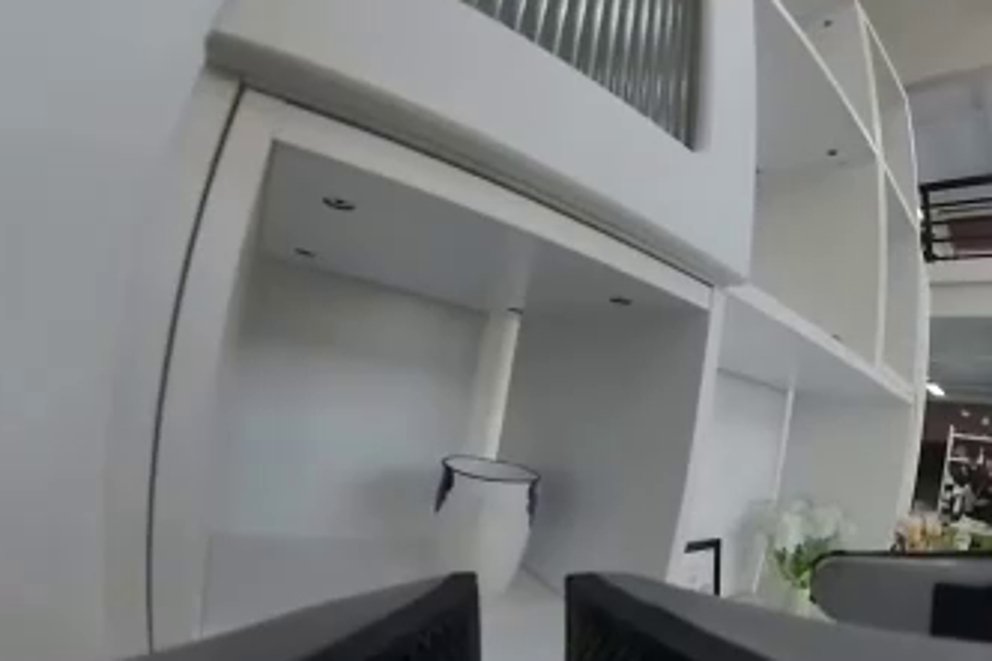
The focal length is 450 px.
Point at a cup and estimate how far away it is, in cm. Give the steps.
Position in the image: (488, 515)
Opposite edges: (437, 518), (528, 534)
Apparent span = sqrt((528 - 437)^2 + (534 - 518)^2) = 92 px
Physical span ≈ 6.7 cm
Depth = focal length * physical span / apparent span = 450 * 6.7 / 92 = 32.8 cm
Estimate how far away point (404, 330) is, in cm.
40.9
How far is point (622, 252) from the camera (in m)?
0.225
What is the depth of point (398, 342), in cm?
40.6
